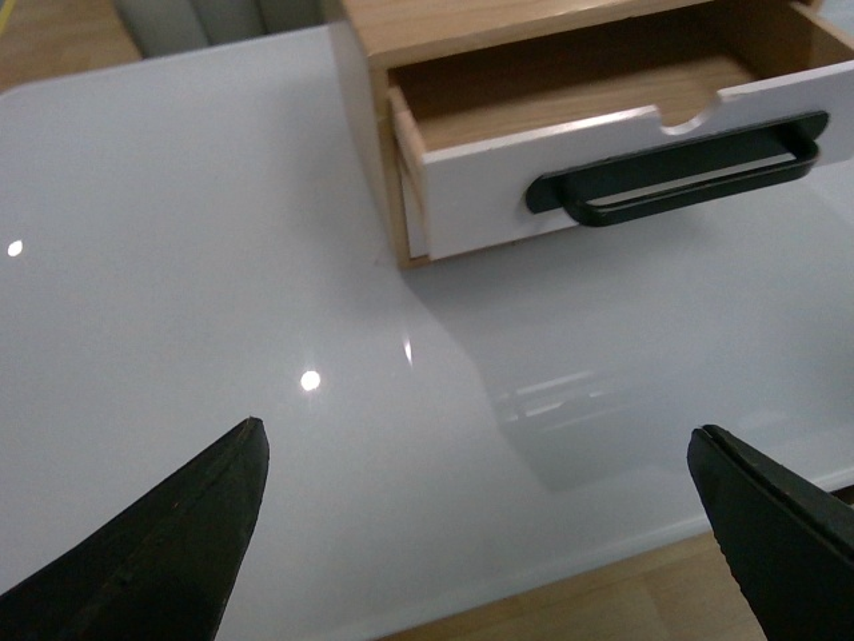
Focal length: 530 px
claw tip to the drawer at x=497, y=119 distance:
33.9 centimetres
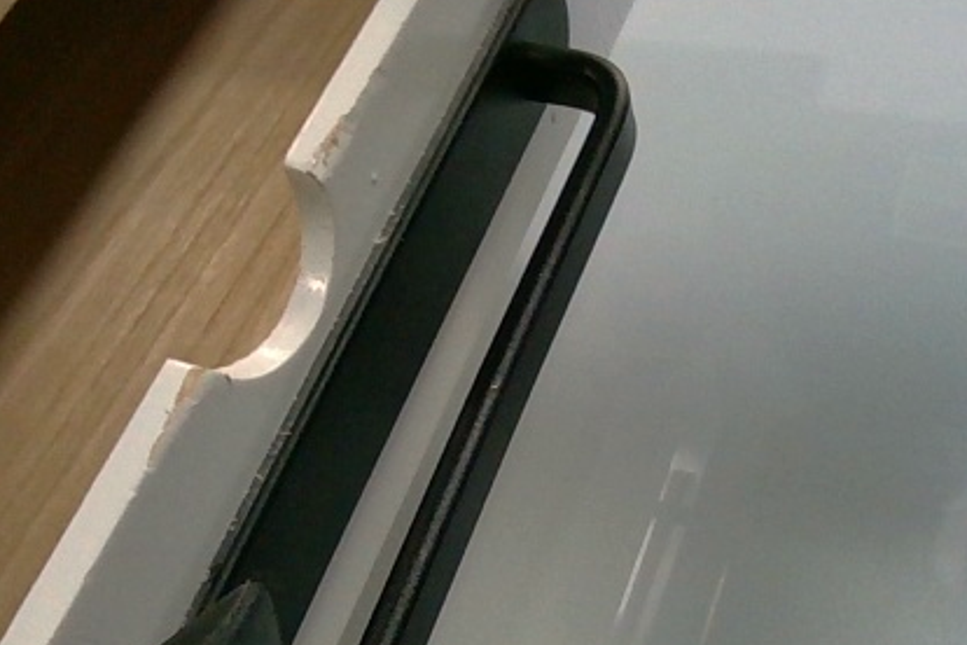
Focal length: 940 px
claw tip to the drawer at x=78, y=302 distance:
21.8 centimetres
